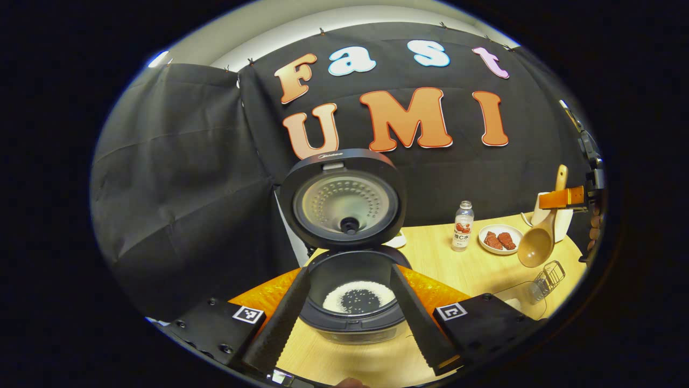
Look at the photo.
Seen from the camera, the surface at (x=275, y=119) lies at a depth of 83.3 cm.
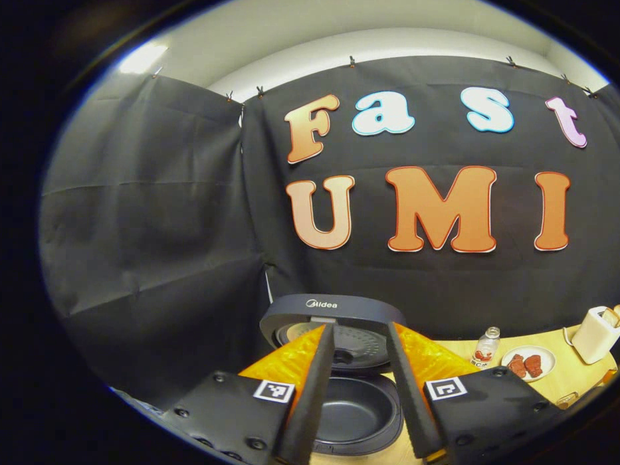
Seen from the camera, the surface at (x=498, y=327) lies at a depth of 46.7 cm.
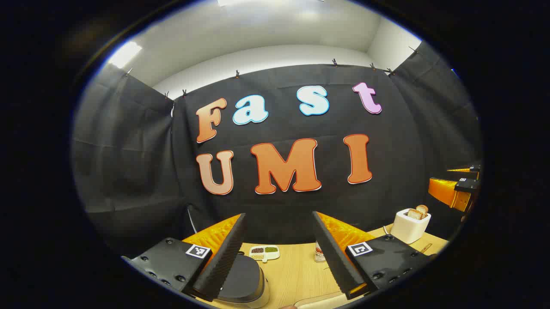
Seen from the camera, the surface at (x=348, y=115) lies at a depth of 69.3 cm.
